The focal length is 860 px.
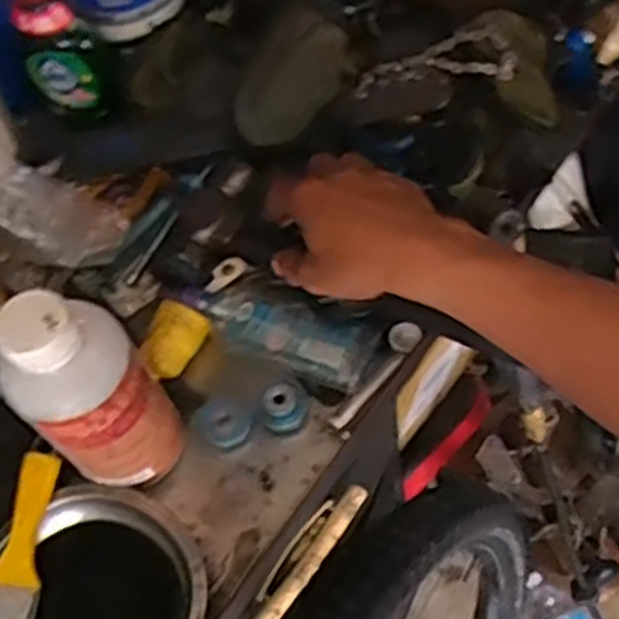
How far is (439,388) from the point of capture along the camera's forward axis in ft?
3.519

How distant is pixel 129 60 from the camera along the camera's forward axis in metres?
0.737

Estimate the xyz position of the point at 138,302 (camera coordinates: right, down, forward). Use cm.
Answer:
(-13.1, -0.4, 68.1)

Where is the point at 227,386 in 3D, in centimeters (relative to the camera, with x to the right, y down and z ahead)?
(-5.9, 5.7, 63.2)

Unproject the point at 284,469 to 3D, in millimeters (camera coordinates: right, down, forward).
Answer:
(-17, 111, 593)

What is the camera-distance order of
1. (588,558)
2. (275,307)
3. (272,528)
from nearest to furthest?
(272,528) < (275,307) < (588,558)

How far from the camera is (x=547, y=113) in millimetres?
667

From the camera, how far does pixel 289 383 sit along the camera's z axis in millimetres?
615

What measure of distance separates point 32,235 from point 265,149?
0.618 feet

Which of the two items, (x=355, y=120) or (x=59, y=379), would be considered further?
(x=355, y=120)

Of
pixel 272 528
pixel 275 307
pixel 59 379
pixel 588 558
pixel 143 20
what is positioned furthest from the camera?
pixel 588 558

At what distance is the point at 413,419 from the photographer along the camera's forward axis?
1.081 metres

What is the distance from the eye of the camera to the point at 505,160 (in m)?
0.662

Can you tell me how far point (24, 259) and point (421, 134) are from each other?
0.322 meters

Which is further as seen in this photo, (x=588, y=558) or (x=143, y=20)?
(x=588, y=558)

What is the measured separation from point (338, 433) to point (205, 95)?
0.275 meters

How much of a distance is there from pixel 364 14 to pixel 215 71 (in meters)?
0.153

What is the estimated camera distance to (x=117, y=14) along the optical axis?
686 millimetres

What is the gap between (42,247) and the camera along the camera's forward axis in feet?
2.121

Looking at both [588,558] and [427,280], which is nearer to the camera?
[427,280]

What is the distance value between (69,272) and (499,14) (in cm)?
38.3

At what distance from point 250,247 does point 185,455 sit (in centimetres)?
16.3

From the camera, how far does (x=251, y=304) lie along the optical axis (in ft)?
2.082
